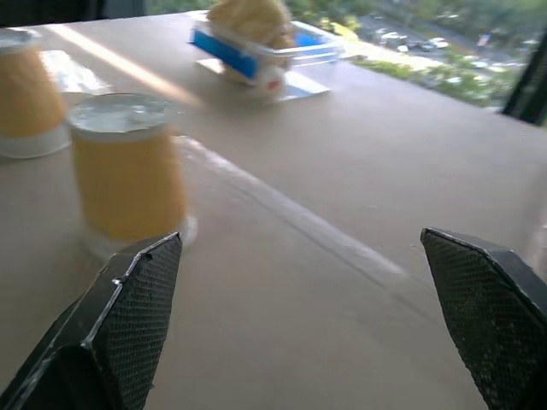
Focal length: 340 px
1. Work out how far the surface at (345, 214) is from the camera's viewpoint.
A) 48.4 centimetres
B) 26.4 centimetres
B
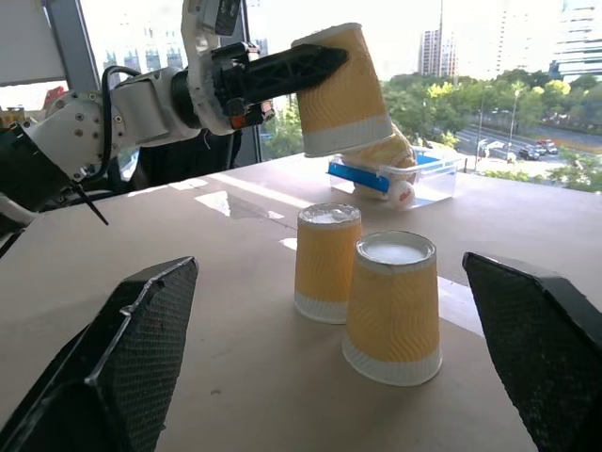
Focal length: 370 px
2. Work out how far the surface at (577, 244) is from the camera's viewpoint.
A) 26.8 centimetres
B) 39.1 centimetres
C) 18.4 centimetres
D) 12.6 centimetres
B
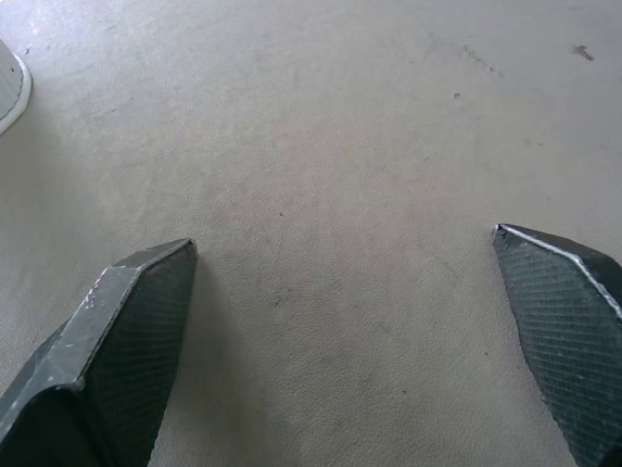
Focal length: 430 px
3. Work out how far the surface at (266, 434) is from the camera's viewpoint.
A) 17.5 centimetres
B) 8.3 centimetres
B
